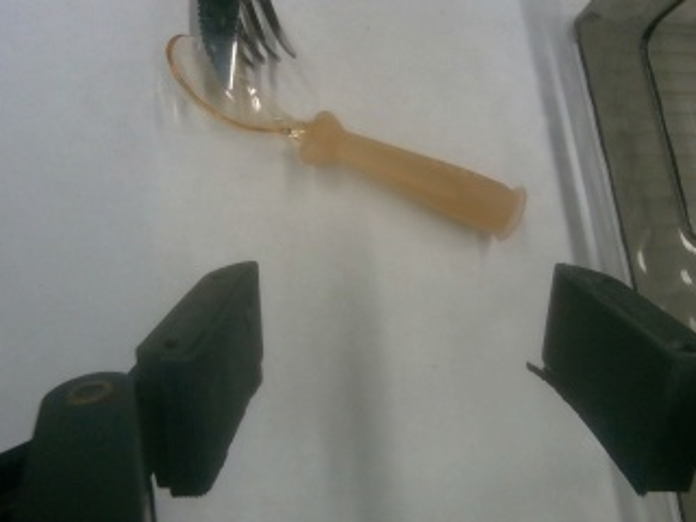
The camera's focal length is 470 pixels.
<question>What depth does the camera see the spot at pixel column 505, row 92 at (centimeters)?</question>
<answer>around 19.4 cm</answer>
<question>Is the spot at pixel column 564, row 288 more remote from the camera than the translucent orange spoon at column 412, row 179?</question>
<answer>no</answer>
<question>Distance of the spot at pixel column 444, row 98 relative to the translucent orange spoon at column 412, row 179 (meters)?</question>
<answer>around 0.044 m</answer>
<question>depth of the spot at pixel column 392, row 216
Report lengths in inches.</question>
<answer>around 6.8 in</answer>
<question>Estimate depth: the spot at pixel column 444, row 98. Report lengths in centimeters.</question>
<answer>around 18.7 cm</answer>
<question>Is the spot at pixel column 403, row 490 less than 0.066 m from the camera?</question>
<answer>no</answer>
